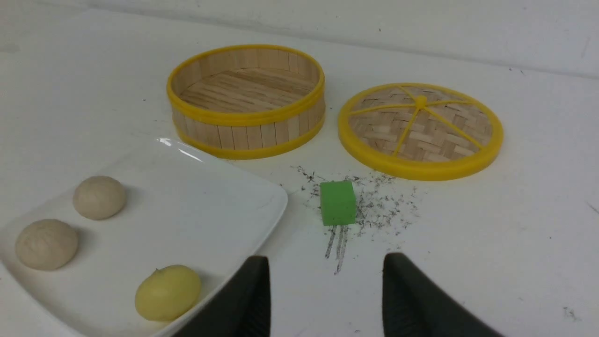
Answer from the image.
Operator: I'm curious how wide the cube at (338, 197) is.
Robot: 37 millimeters
